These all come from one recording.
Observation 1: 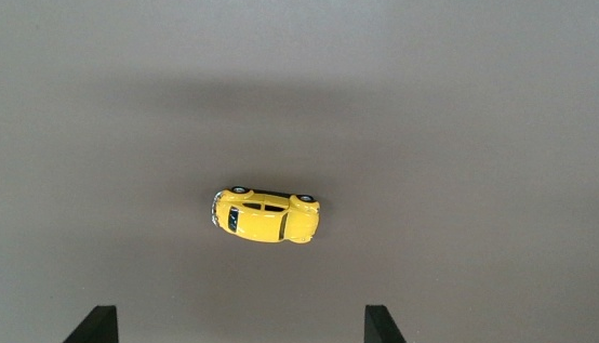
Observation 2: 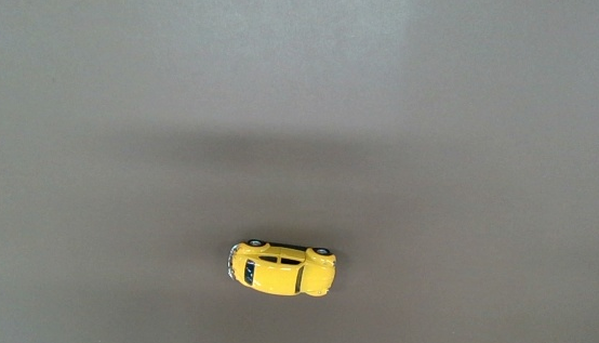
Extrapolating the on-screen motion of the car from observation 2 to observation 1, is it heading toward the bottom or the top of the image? the top
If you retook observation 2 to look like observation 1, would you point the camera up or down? down
